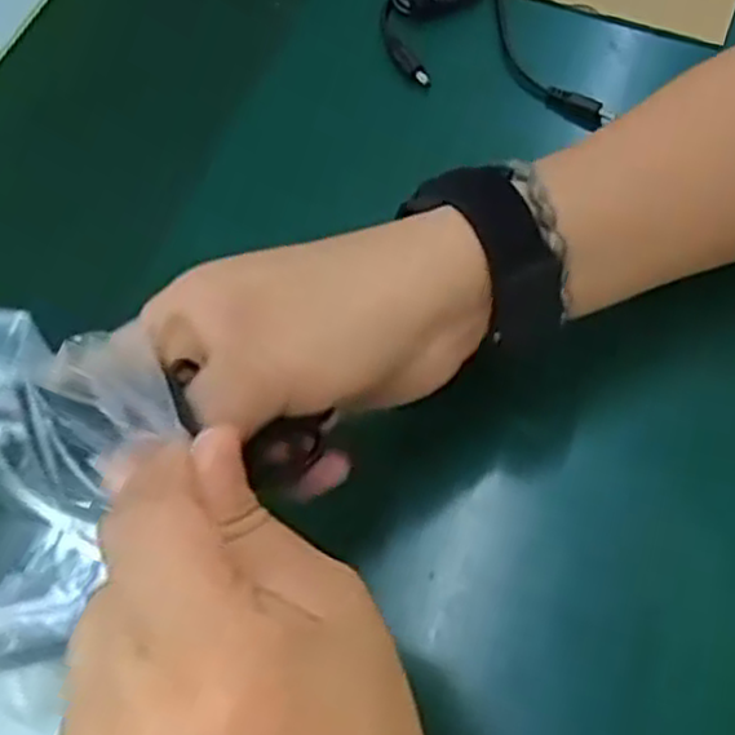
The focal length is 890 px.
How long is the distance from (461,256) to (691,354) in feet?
0.390

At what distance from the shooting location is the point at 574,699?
314 millimetres

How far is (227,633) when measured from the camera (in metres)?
0.188

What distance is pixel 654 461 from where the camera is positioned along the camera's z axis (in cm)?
31.9

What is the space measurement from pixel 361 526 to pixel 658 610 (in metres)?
0.108

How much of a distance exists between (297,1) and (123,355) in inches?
9.60

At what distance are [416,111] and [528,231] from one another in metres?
0.165

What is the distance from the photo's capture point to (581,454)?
32.4 centimetres

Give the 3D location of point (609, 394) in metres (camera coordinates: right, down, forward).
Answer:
(0.090, 0.009, 0.322)

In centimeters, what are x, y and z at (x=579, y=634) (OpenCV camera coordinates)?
(7.6, 9.2, 32.0)

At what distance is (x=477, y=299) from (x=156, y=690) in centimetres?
13.1

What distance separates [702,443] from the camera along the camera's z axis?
1.035ft

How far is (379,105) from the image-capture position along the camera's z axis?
0.411 meters

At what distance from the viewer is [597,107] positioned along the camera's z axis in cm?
38.1

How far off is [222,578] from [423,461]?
0.463 ft

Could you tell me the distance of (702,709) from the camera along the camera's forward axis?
0.306m

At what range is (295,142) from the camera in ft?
1.398

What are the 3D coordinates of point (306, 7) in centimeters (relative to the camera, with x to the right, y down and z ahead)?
(-2.9, -17.8, 42.7)
